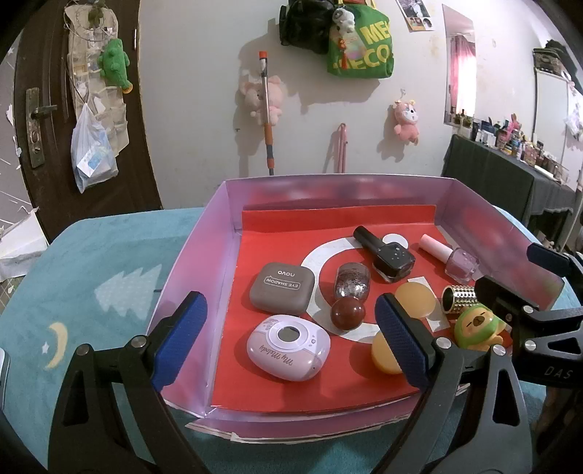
Prompt: From the camera, how far is the spot at (x=172, y=137)? (in cm)
Response: Approx. 101.4 cm.

Prompt: How far is the spot at (x=405, y=360) from me, looking through this camera? (in cm)
Response: Approx. 7.1 cm.

Prompt: Estimate how far from the lens the spot at (x=372, y=237) is. (in cm)
Response: Approx. 23.2 cm.

